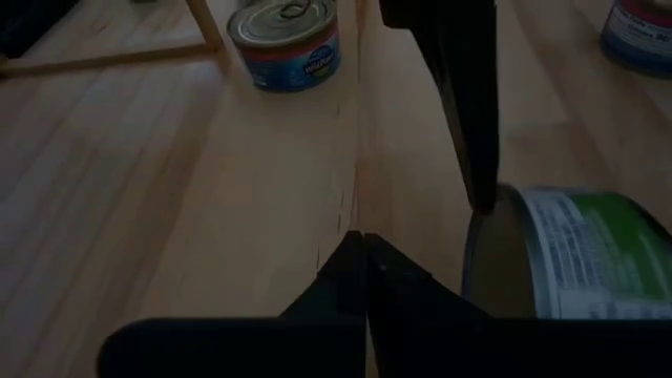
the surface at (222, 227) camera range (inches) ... 7.9
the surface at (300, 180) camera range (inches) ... 8.3
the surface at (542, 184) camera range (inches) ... 7.3
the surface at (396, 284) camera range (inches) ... 2.8
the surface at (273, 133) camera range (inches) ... 9.5
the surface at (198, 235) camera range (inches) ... 7.8
